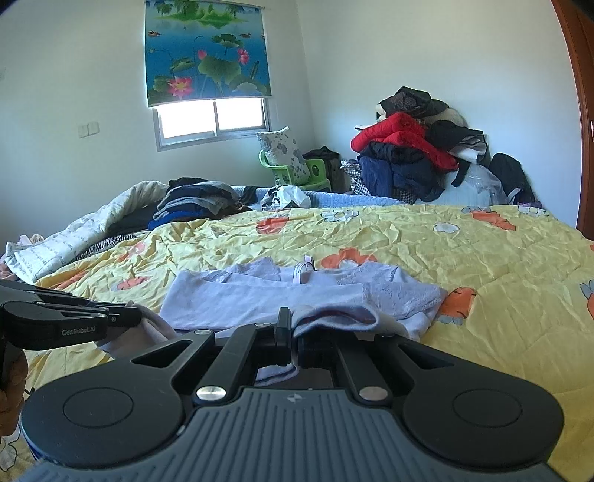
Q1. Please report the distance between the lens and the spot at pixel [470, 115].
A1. 62.0 inches

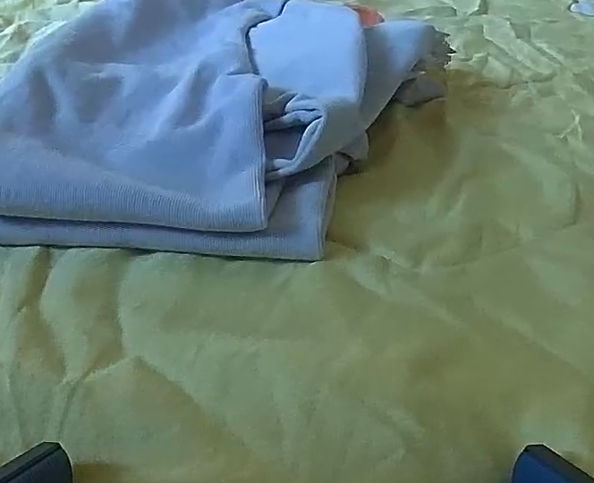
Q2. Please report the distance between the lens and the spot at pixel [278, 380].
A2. 6.5 inches

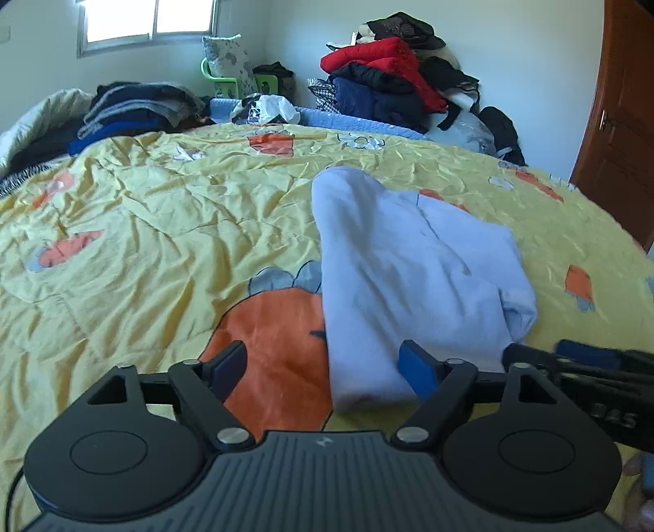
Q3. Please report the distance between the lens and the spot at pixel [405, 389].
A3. 5.8 inches

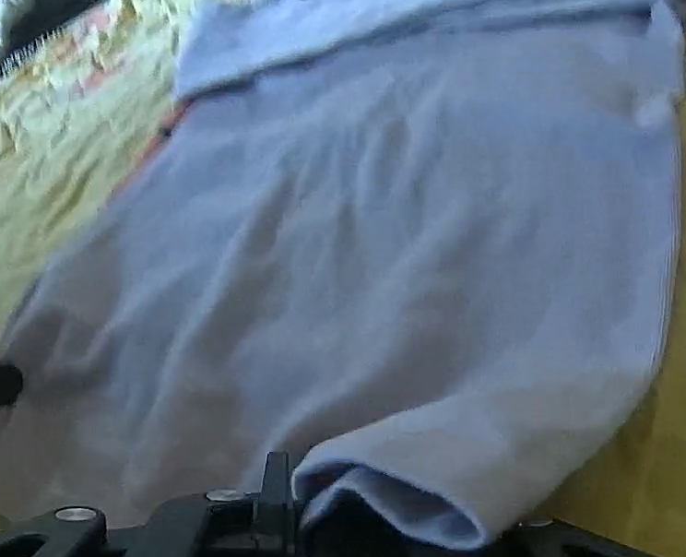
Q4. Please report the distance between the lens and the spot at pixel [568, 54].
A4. 11.8 inches

